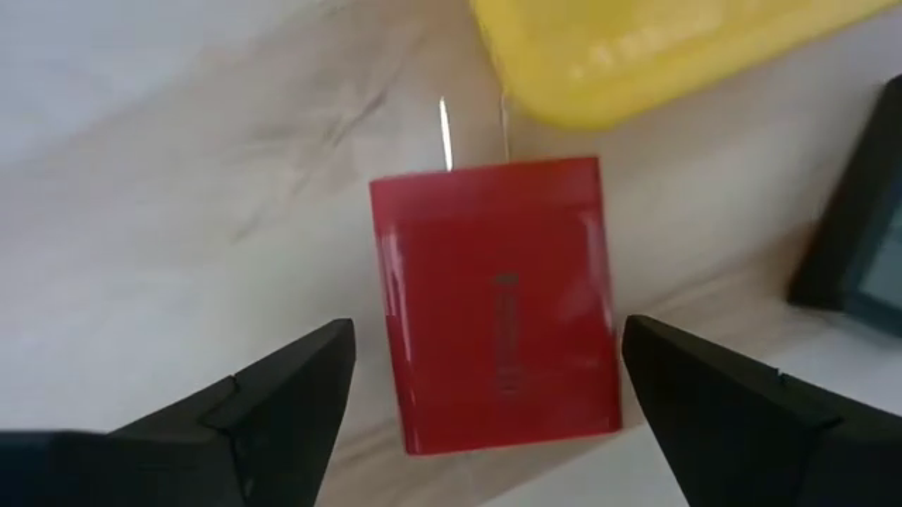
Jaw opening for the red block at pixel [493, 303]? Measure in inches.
1.7 inches

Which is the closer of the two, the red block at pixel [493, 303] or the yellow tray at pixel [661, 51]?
The yellow tray

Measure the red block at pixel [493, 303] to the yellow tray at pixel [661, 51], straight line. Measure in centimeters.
5.0 centimeters

